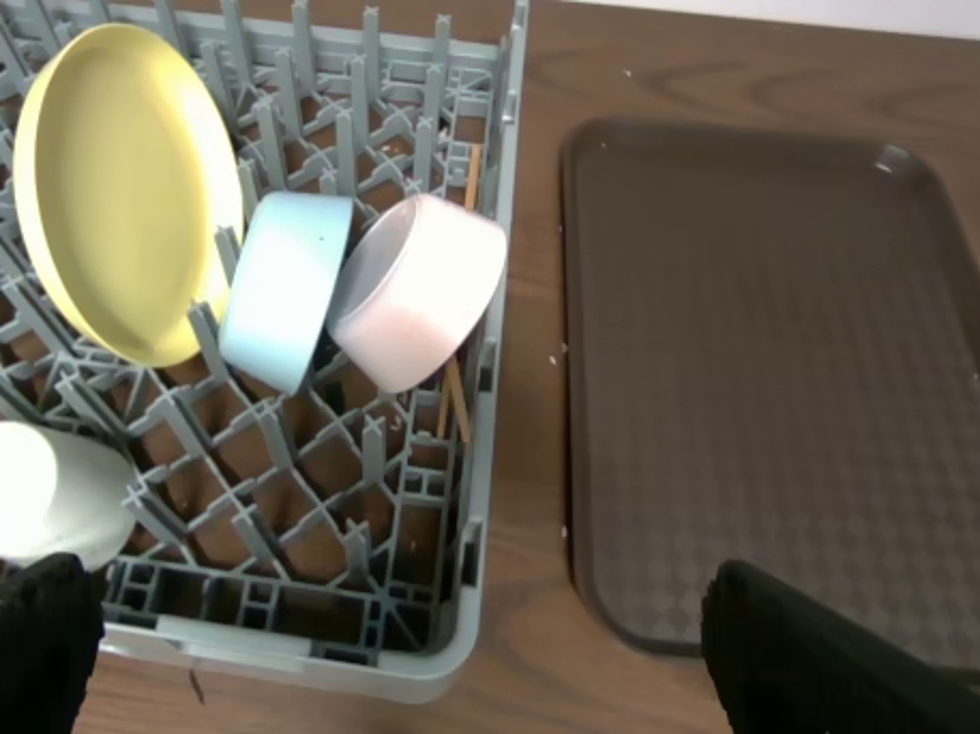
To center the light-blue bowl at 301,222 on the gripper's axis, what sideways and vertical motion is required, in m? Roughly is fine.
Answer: 0.05 m to the left, 0.03 m down
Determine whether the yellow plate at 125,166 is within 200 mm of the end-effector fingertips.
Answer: Nope
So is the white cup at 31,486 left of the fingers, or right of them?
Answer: Left
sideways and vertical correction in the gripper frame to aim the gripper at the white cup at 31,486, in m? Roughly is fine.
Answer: 0.17 m to the left, 0.13 m down
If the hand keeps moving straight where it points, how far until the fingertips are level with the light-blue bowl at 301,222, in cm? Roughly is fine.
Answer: 28 cm
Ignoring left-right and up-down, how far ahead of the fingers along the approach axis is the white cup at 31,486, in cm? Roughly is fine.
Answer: 19 cm
